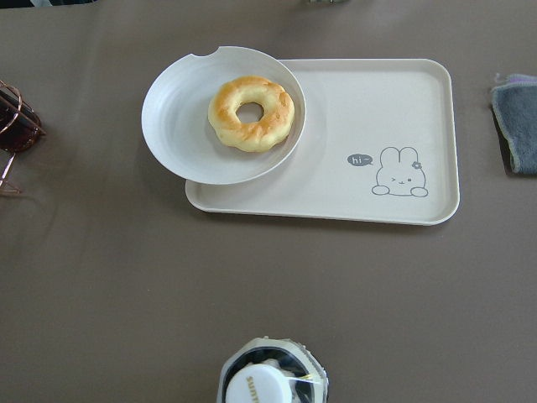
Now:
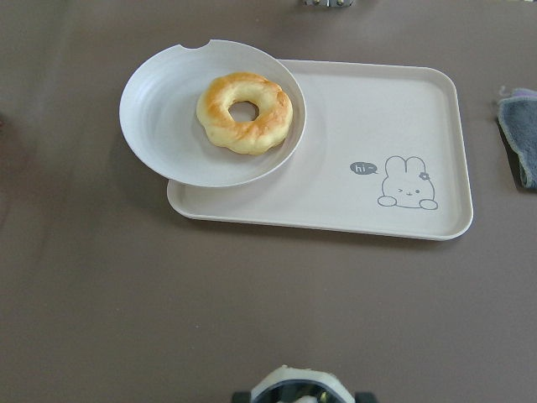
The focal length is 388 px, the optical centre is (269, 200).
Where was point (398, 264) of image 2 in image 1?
[388, 248]
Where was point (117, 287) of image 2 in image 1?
[147, 272]
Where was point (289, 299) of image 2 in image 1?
[291, 280]
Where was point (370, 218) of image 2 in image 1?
[364, 206]
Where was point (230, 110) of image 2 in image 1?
[237, 112]
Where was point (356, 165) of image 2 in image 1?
[353, 157]
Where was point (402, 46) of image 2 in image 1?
[401, 37]
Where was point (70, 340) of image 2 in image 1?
[112, 316]
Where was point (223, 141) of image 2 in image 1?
[231, 142]
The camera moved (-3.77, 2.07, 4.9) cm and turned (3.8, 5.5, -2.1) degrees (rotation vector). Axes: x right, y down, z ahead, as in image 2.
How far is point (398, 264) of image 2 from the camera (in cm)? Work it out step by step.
In image 1: (388, 248)
Lens distortion: small
With the camera's turn undone = (388, 248) rotated by (-3.8, -5.5, 2.1) degrees = (347, 277)
Parallax in x = 347 − 398 = -51 px
Pixels from centre = 347 − 269 = 78 px
Depth = (focal length × move right − pixels from centre × move ahead) ÷ parallax = (388 × (-3.77) − 78 × 4.9) ÷ (-51) = (-1462.76 − 382.2) ÷ (-51) = -1844.96 ÷ (-51) = 36.2 cm
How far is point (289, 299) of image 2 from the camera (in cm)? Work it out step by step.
In image 1: (291, 280)
Lens distortion: small
With the camera's turn undone = (291, 280) rotated by (-3.8, -5.5, 2.1) degrees = (250, 307)
Parallax in x = 250 − 289 = -39 px
Pixels from centre = 250 − 269 = -19 px
Depth = (focal length × move right − pixels from centre × move ahead) ÷ parallax = (388 × (-3.77) − (-19) × 4.9) ÷ (-39) = (-1462.76 − (-93.1)) ÷ (-39) = -1369.66 ÷ (-39) = 35.1 cm
